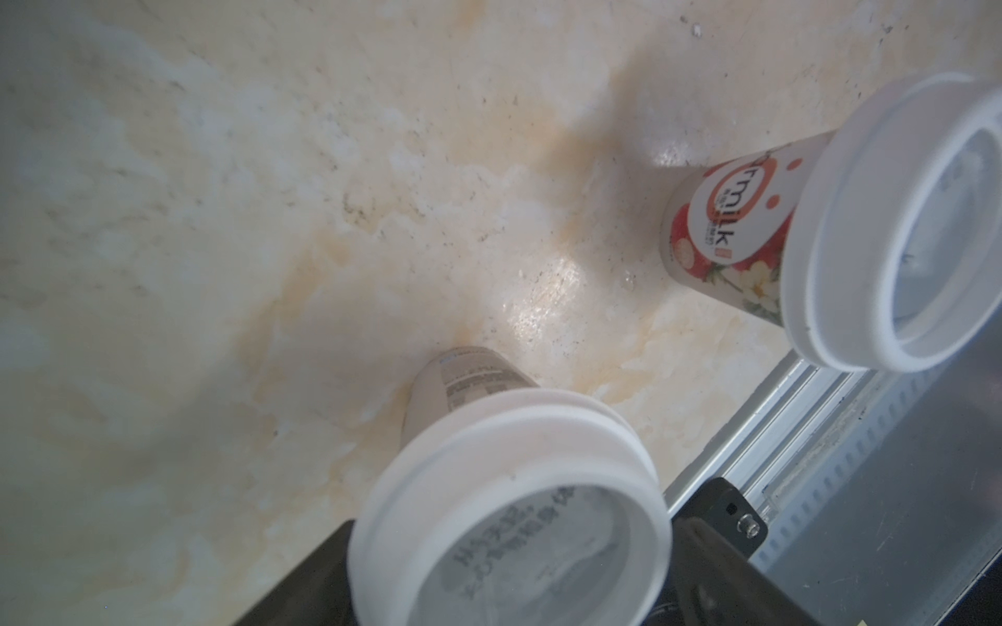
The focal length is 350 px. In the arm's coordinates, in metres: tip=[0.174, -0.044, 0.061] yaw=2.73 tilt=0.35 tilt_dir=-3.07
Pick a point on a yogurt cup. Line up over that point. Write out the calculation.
Yogurt cup: pixel (840, 233)
Where the gripper would land: (472, 422)
Offset right in the picture: about 0.074 m
Offset up in the picture: about 0.071 m
Picture right, in the arm's axes = (cos(yaw), sin(yaw)) = (cos(2.73), sin(2.73)) = (-0.916, 0.400)
Picture up, in the arm's axes = (-sin(yaw), cos(yaw)) = (-0.400, -0.916)
Move = offset right * picture right + offset up * picture up = 0.074 * (-0.916, 0.400) + 0.071 * (-0.400, -0.916) = (-0.096, -0.035) m
Target = tip + move = (0.174, -0.044) + (-0.096, -0.035) = (0.078, -0.079) m
Distance to move = sqrt((-0.096)^2 + (-0.035)^2) = 0.102 m
Lined up before the move (within 0.02 m)? 0.102 >= 0.02, so no
